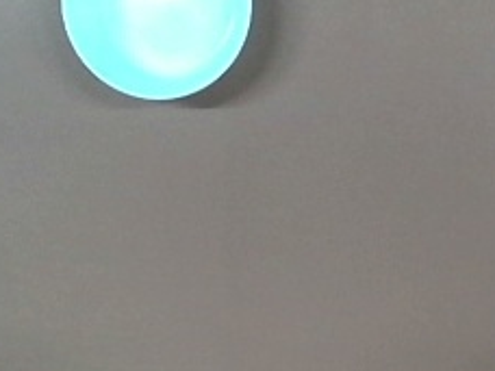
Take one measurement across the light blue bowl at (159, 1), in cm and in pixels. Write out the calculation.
Real span ≈ 12.2 cm
Edge pixels: (59, 2), (252, 2)
Span in pixels = 252 − 59 = 193 px
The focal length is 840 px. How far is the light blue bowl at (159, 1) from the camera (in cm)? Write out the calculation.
Distance = focal length × real span ÷ span in pixels = 840 × 12.2 ÷ 193 = 53.1 cm
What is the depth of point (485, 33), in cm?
55.7
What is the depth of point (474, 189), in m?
0.57
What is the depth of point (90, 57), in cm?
53.4
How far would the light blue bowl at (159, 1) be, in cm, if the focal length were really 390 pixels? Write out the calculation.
Distance = focal length × real span ÷ span in pixels = 390 × 12.2 ÷ 193 = 24.7 cm
